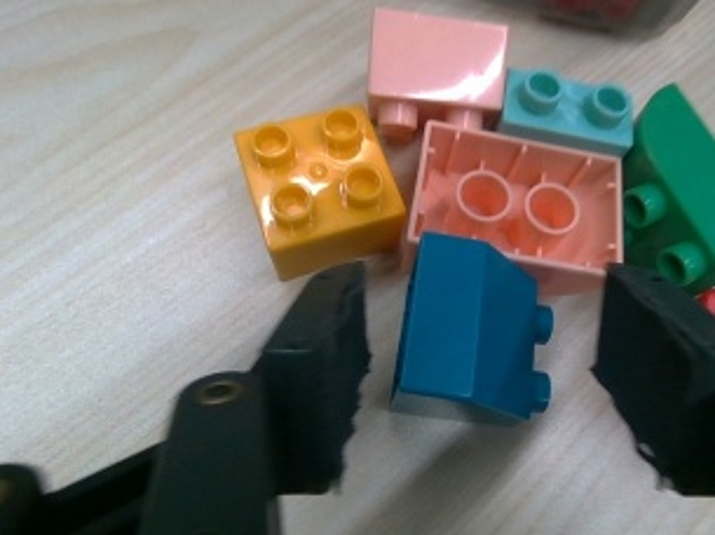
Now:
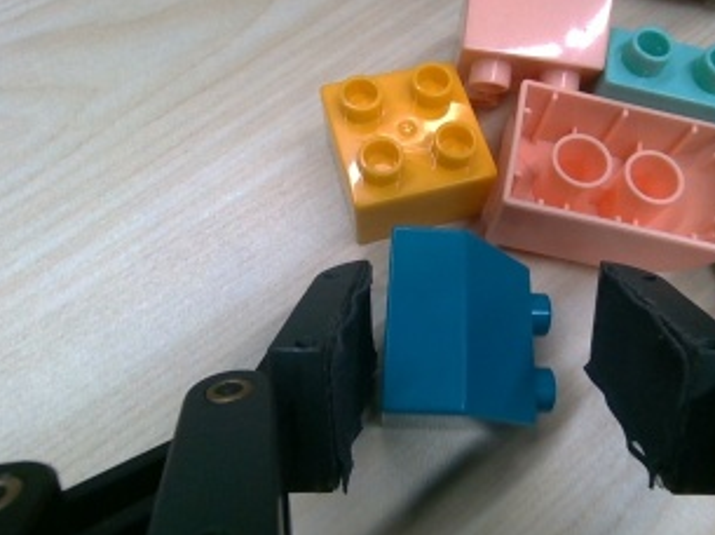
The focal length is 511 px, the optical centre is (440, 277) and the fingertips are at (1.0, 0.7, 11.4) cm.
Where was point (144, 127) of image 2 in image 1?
[63, 174]
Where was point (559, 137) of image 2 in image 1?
[463, 174]
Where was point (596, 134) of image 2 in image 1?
[500, 169]
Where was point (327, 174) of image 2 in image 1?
[247, 214]
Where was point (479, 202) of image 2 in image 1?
[392, 238]
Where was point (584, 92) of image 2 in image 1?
[486, 130]
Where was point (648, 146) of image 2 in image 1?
[549, 178]
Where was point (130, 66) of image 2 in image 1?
[47, 112]
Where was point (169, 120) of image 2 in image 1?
[90, 166]
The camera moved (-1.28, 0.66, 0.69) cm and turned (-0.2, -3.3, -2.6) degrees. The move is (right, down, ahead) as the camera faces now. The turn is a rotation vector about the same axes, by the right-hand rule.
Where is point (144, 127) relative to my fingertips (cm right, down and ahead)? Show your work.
In image 1: (63, 174)
Lens distortion: small
Corrected for the turn = (63, 174) rotated by (0.2, 3.3, 2.6) degrees = (111, 160)
Disparity in x = 111 - 144 = -33 px
Pixels from centre = 111 - 440 = -329 px
Depth = (focal length * move right - pixels from centre * move ahead) / disparity = (511 * (-1.28) - (-329) * 0.69) / (-33) = (-654.08 - (-227.01)) / (-33) = -427.07 / (-33) = 12.9 cm
Right of the camera = (x - centre x) * depth / focal length = (144 - 440) * 12.9 / 511 = -7.5 cm
Down from the camera = (y - centre y) * depth / focal length = (127 - 277) * 12.9 / 511 = -3.8 cm
Offset = (right, down, depth) - fingertips = (-7.5, -3.8, 12.9) - (1.0, 0.7, 11.4) = (-8.5, -4.5, 1.5) cm
Would closing now pinch that exact spot? no
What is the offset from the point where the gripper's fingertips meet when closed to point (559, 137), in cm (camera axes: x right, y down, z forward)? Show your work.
In image 1: (463, 174)
Lens distortion: small
Corrected for the turn = (463, 174) rotated by (0.2, 3.3, 2.6) degrees = (497, 173)
Disparity in x = 497 - 559 = -62 px
Pixels from centre = 497 - 440 = 57 px
Depth = (focal length * move right - pixels from centre * move ahead) / disparity = (511 * (-1.28) - 57 * 0.69) / (-62) = (-654.08 - 39.33) / (-62) = -693.41 / (-62) = 11.2 cm
Right of the camera = (x - centre x) * depth / focal length = (559 - 440) * 11.2 / 511 = 2.6 cm
Down from the camera = (y - centre y) * depth / focal length = (137 - 277) * 11.2 / 511 = -3.1 cm
Offset = (right, down, depth) - fingertips = (2.6, -3.1, 11.2) - (1.0, 0.7, 11.4) = (1.6, -3.8, -0.2) cm
Would closing now pinch that exact spot? no
